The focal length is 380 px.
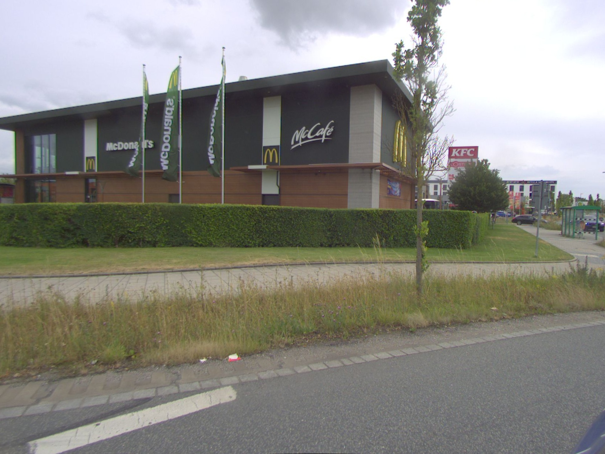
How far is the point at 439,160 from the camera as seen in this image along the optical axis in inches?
258

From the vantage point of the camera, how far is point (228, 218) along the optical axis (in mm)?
14363

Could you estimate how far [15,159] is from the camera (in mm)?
39162

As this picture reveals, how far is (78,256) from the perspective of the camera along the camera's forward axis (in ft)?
36.2

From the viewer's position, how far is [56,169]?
119ft

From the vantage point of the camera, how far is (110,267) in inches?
357

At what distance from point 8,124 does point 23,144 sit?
212 cm

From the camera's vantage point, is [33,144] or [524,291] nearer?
[524,291]

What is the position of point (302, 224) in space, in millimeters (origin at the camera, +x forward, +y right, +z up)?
(15129, 17, 91)

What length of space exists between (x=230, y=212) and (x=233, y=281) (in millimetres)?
6952

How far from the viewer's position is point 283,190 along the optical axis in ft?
81.3

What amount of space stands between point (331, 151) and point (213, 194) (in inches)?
377

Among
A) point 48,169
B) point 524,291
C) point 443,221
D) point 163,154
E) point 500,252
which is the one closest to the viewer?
point 524,291

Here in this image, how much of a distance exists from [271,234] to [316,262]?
4.76 m

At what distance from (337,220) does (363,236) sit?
133 centimetres

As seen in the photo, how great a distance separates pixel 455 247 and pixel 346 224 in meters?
5.25

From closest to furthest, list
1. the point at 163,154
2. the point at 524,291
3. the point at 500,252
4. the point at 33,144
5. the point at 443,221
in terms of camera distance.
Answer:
the point at 524,291, the point at 500,252, the point at 443,221, the point at 163,154, the point at 33,144

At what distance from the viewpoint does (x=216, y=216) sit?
563 inches

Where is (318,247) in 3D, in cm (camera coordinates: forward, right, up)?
(1460, 65, -78)

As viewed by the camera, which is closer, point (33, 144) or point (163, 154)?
point (163, 154)

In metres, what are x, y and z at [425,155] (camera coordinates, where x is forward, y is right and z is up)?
(6.80, 2.26, 1.26)

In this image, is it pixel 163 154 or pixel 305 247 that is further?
pixel 163 154

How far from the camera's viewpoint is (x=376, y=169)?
22.5 m
